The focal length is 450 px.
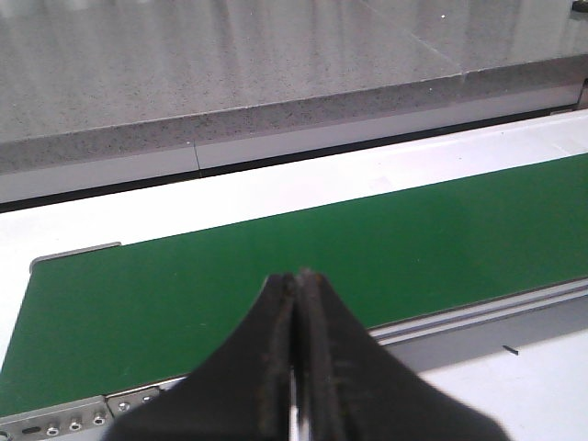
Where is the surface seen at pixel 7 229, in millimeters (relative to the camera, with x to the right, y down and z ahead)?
(-350, 36, 554)

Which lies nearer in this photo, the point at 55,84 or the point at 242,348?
the point at 242,348

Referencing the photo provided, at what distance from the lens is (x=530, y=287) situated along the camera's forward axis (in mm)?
346

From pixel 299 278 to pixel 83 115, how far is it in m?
0.547

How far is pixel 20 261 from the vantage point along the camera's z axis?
50.7cm

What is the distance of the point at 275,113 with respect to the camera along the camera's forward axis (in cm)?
58.6

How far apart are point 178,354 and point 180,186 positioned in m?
0.321

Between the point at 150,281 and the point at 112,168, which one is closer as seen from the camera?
the point at 150,281

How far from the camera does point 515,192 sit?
1.438ft

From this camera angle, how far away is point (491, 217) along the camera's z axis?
1.354 ft

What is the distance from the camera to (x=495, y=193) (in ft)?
1.441

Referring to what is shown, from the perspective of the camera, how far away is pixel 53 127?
0.552 m

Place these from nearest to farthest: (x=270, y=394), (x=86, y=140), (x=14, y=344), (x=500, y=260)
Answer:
(x=270, y=394)
(x=14, y=344)
(x=500, y=260)
(x=86, y=140)

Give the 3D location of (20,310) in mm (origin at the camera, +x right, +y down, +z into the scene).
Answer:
(-218, 88, 362)

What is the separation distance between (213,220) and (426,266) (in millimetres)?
272

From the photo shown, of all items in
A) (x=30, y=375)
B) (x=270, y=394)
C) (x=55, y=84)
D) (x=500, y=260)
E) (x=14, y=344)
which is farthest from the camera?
(x=55, y=84)

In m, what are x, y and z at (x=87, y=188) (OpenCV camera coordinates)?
(-0.274, -0.015, 0.601)

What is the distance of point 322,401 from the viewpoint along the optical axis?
6.5cm

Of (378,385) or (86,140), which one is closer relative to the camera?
(378,385)

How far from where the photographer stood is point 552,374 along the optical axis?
363 millimetres

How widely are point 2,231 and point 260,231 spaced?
1.143 feet

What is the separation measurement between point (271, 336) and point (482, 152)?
2.051 feet

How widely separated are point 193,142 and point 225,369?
54.6cm
